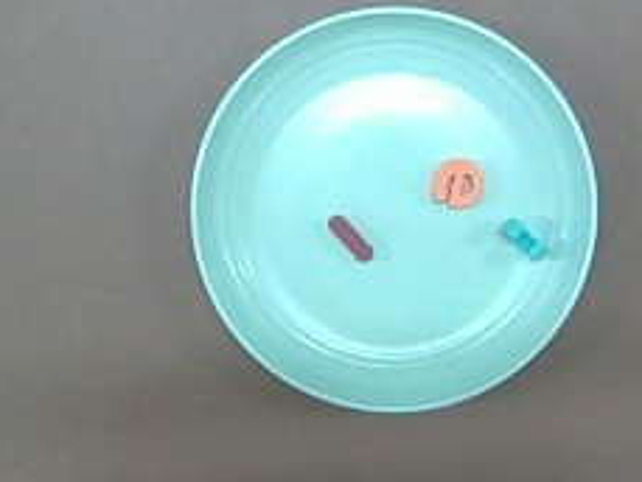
The green plate has a width of 7.7 inches.
The depth of the green plate is 21.3 inches.
